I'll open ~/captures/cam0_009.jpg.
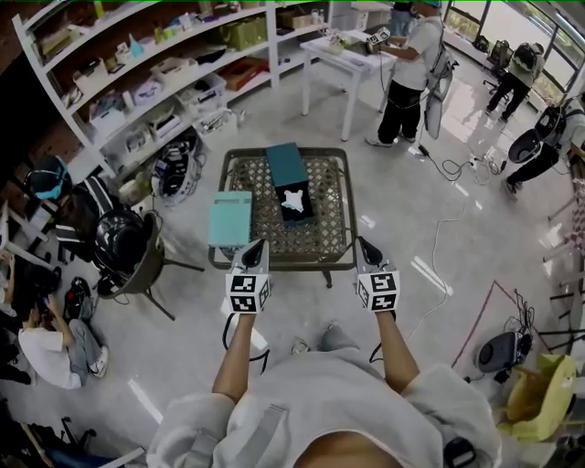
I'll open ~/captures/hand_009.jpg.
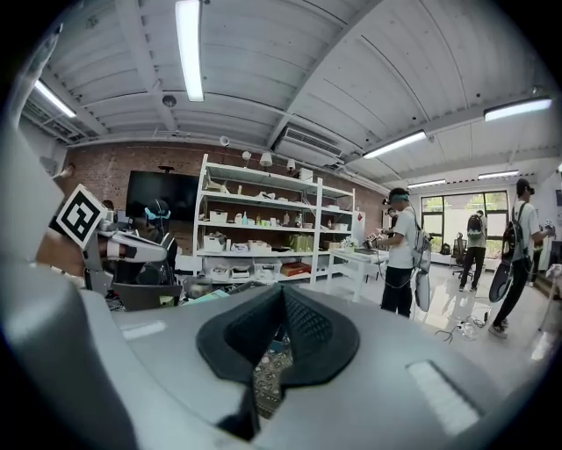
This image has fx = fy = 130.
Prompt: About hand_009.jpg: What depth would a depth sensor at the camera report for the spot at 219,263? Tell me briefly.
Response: The depth of the spot at 219,263 is 2.19 meters.

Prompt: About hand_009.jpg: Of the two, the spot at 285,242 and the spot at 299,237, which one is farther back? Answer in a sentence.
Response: From the camera's viewpoint, the farther of the spot at 285,242 and the spot at 299,237 is the spot at 285,242.

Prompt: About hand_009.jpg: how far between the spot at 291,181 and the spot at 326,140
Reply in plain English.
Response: Straight-line distance, the spot at 291,181 to the spot at 326,140: 1.20 meters.

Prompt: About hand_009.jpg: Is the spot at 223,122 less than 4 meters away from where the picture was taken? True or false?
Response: True

